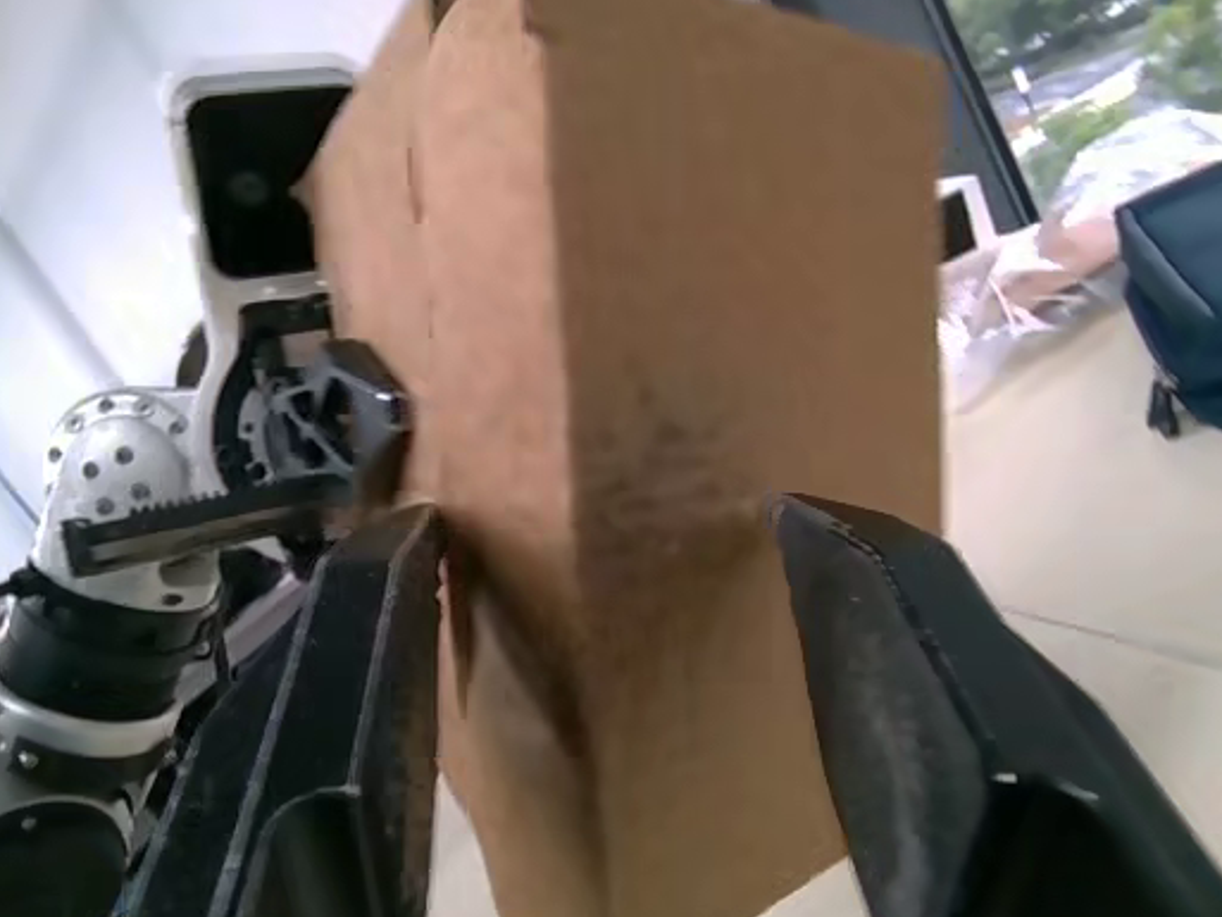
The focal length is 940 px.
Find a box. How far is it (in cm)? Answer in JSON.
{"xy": [625, 206], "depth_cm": 8.9}
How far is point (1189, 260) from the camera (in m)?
0.362
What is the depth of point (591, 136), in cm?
8.7
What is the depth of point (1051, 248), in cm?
54.1
